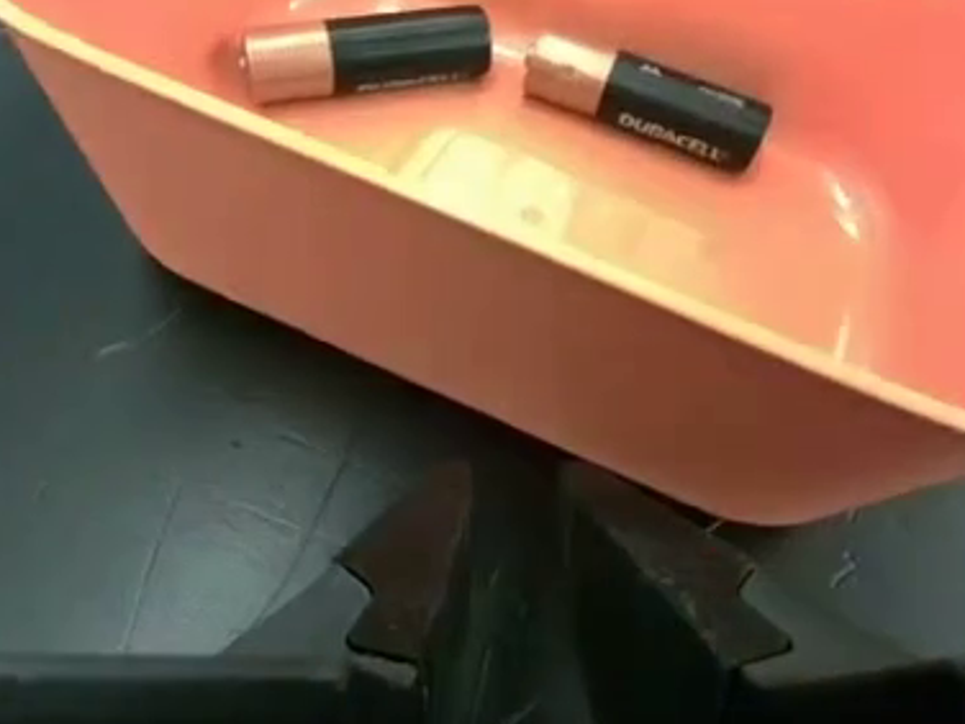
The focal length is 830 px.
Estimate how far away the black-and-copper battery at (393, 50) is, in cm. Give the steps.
Actual size ≈ 5.1 cm
Opposite edges: (242, 67), (492, 40)
Size in the image = sqrt((492 - 242)^2 + (67 - 40)^2) = 251 px
Depth = focal length * actual size / size in the image = 830 * 5.1 / 251 = 16.9 cm
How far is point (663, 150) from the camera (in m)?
0.177
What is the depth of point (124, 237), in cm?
16.2
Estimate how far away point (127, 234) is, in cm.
16.2
